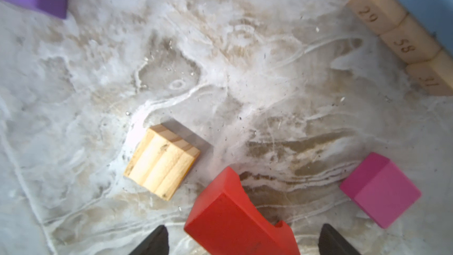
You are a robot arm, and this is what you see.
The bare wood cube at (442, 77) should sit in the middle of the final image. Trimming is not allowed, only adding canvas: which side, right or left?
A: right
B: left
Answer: A: right
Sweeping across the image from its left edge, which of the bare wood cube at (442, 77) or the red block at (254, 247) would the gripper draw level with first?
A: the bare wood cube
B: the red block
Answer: B: the red block
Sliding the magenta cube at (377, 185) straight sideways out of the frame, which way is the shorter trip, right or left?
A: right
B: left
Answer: A: right
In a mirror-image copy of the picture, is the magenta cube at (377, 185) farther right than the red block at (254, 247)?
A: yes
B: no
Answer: B: no
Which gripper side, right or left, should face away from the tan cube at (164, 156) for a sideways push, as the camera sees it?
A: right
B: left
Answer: A: right
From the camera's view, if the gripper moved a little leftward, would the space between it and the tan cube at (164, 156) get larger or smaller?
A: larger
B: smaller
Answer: B: smaller
